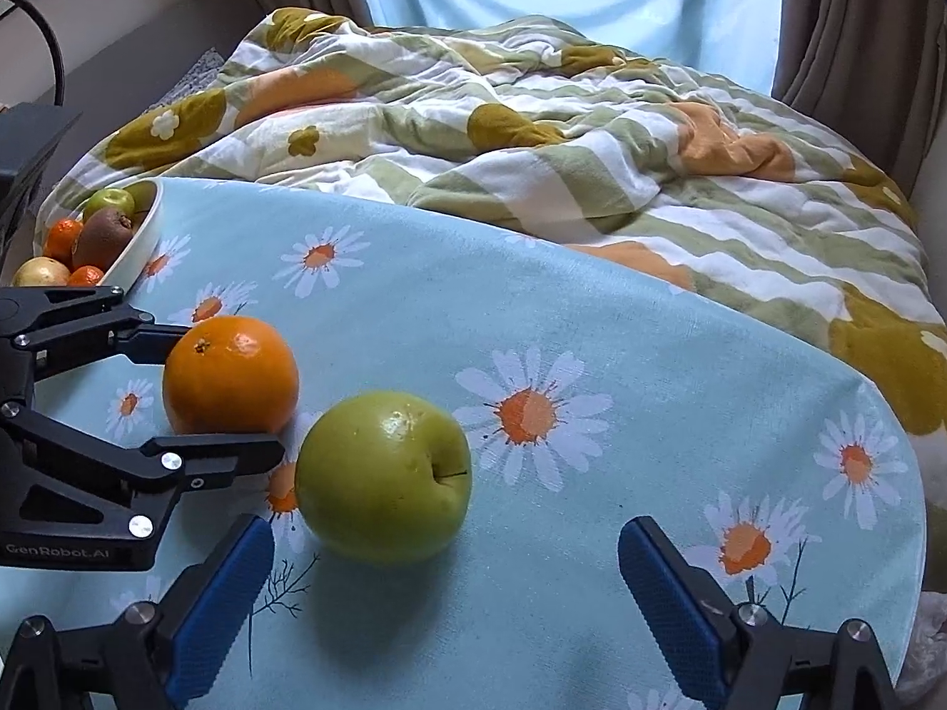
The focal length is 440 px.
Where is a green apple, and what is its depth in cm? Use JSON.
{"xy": [384, 478], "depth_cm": 11.0}
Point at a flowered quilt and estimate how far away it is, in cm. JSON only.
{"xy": [669, 172], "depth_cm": 49.6}
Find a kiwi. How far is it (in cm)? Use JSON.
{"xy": [106, 233], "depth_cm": 24.3}
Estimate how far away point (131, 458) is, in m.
0.110
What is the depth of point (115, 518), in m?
0.093
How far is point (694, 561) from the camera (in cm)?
12.7
